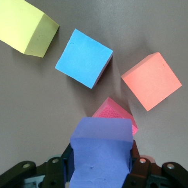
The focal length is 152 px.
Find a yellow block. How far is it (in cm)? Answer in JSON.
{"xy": [21, 25], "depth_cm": 20.0}
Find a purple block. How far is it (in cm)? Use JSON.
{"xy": [102, 151], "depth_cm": 13.4}
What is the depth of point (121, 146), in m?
0.133
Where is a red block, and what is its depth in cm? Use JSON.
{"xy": [116, 113], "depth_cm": 21.9}
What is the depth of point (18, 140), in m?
0.292
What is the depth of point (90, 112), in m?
0.283
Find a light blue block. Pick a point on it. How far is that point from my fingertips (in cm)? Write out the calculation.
Where the fingertips would meet: at (103, 152), depth ≈ 16.4 cm
Light blue block: at (84, 58), depth ≈ 20.9 cm
Forward = object depth - fingertip depth = 20.9 - 16.4 = 4.5 cm
Right of the fingertips ≈ -2.8 cm
Down from the fingertips ≈ -11.3 cm
Straight-line distance = √(forward² + right² + down²) = √(4.5² + (-2.8)² + (-11.3)²) = 12.5 cm
